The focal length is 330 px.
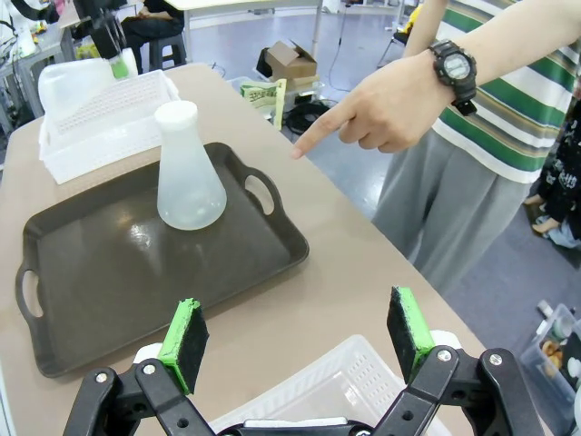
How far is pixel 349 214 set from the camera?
1.663ft

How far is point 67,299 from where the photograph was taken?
0.372 metres

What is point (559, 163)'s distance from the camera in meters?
1.545

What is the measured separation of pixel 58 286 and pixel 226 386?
0.279 metres

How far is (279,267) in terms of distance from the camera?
43.3 cm

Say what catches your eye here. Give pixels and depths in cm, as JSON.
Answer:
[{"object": "tray", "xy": [109, 282], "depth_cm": 39.6}]

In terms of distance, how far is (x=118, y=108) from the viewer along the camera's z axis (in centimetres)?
65.5

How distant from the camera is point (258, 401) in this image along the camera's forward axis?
0.864 feet

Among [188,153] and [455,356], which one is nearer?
[455,356]

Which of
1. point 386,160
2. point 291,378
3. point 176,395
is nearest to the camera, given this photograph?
point 176,395

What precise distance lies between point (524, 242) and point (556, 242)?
294 mm

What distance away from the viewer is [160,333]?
1.186 feet

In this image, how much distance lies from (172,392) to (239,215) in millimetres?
415

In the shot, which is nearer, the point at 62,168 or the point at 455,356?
the point at 455,356

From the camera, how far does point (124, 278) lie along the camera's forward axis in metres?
0.403

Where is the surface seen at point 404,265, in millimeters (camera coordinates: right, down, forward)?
(162, 56, 452)

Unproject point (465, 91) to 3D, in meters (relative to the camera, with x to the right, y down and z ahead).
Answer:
(0.167, -0.130, 0.269)

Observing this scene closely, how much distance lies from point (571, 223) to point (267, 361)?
2.095 metres
